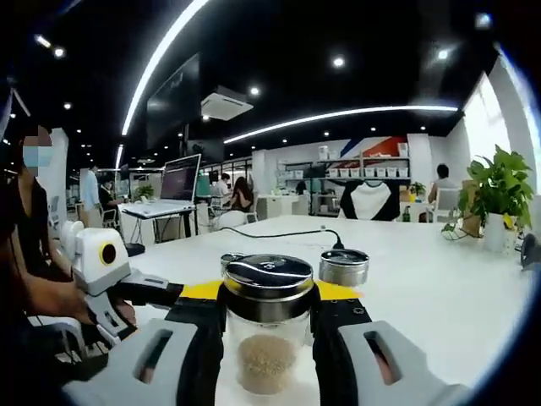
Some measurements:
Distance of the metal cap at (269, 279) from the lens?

~8.9 cm

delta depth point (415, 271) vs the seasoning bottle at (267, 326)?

~21.4 cm

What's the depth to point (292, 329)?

~8.4 cm

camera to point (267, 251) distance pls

~54.2 cm

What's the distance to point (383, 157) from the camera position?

~407.4 cm

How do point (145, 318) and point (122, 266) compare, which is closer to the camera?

point (122, 266)

